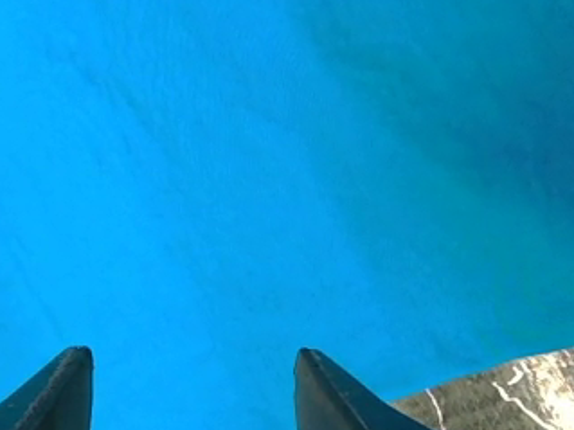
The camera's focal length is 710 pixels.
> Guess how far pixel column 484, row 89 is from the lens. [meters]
approximately 0.201 m
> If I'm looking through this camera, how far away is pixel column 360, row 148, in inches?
approximately 9.0 in
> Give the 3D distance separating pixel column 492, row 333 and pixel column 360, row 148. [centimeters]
approximately 6.9 cm
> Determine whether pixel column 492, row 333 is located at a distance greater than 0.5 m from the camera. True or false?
false
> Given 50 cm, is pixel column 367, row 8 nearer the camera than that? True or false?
true
